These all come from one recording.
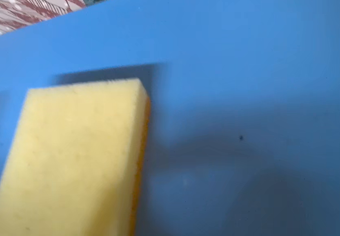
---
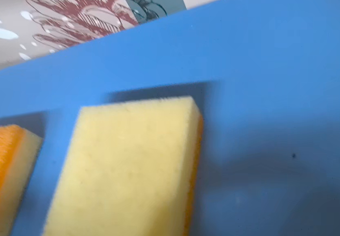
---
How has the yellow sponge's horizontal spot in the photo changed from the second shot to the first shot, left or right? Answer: left
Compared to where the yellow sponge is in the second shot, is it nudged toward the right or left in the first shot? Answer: left
